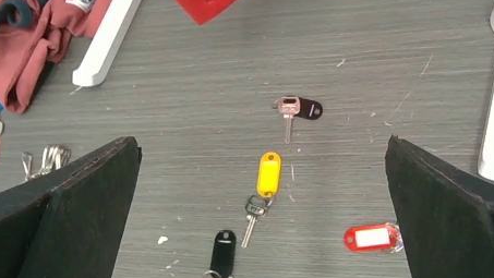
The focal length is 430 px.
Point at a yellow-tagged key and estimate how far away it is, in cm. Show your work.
Pixel: (270, 161)
Endpoints: (266, 196), (272, 151)
Span in pixels = √((272 − 266)² + (196 − 151)²) = 45 px
Physical span ≈ 4.7 cm
Depth = focal length × physical span ÷ span in pixels = 430 × 4.7 ÷ 45 = 44.9 cm
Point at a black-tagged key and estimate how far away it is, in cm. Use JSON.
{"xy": [225, 241], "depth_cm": 42.7}
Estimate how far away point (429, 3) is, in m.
0.49
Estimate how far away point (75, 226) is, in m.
0.10
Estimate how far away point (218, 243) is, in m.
0.43
